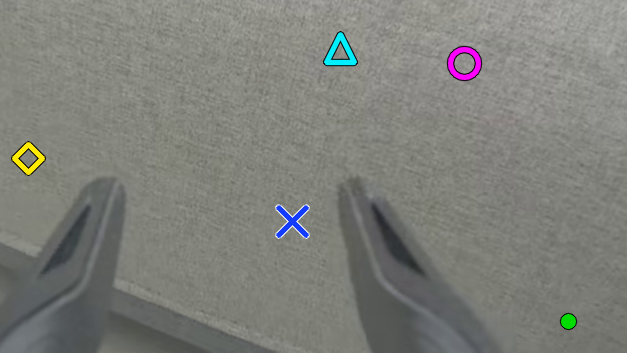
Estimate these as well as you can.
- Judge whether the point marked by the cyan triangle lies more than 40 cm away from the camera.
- nope
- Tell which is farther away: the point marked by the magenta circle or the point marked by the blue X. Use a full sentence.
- Of the point marked by the magenta circle and the point marked by the blue X, the camera is farther from the point marked by the blue X.
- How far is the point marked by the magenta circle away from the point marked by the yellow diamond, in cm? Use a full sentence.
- As the crow flies, the point marked by the magenta circle to the point marked by the yellow diamond is 19.7 cm.
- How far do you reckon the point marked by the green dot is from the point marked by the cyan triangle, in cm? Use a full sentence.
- The point marked by the green dot and the point marked by the cyan triangle are 13.7 cm apart.
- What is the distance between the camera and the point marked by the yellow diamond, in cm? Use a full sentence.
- The point marked by the yellow diamond has a depth from the camera of 25.9 cm.
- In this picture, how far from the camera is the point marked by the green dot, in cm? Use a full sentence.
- The depth of the point marked by the green dot is 23.3 cm.
